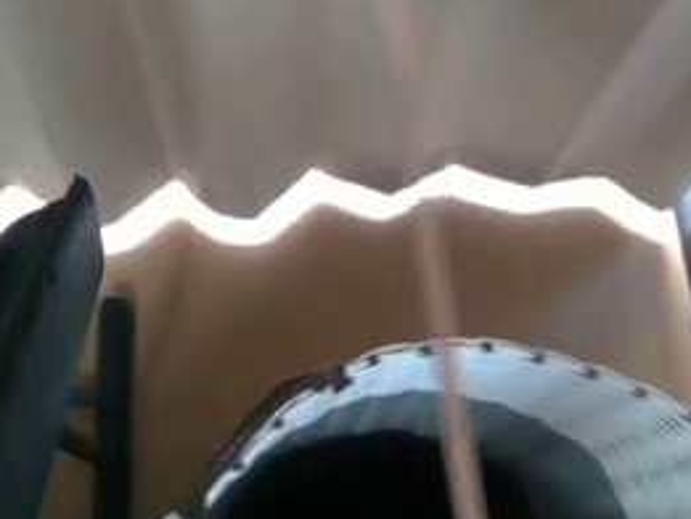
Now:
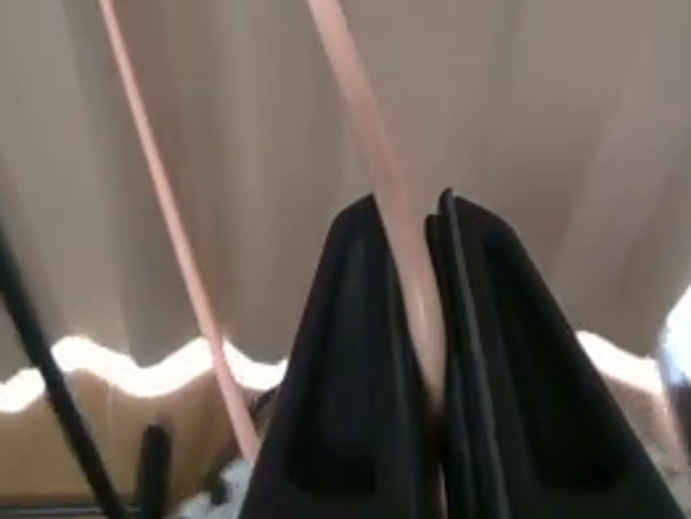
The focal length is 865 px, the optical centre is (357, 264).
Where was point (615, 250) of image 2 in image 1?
[650, 97]
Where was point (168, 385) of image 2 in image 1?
[128, 245]
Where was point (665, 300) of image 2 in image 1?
out of view
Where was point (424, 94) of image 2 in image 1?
out of view
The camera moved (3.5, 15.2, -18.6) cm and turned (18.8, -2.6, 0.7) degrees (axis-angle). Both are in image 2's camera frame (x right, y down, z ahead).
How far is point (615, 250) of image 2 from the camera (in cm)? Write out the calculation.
Same point in image 1: (650, 97)
Lens distortion: small
With the camera's turn undone = (650, 97) rotated by (-18.8, 2.6, -0.7) degrees = (691, 379)
Parallax in y = 379 − 250 = 129 px
Pixels from centre = 379 − 264 = 115 px
Depth = (focal length × move down − pixels from centre × move ahead) / parallax = (865 × 15.2 − 115 × (-18.6)) / 129 = (13148 − (-2139)) / 129 = 15287 / 129 = 118.5 cm
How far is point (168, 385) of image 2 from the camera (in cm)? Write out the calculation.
Same point in image 1: (128, 245)
Lens distortion: small
With the camera's turn undone = (128, 245) rotated by (-18.8, 2.6, -0.7) degrees = (161, 539)
Parallax in y = 539 − 385 = 154 px
Pixels from centre = 539 − 264 = 275 px
Depth = (focal length × move down − pixels from centre × move ahead) / parallax = (865 × 15.2 − 275 × (-18.6)) / 154 = (13148 − (-5115)) / 154 = 18263 / 154 = 118.6 cm
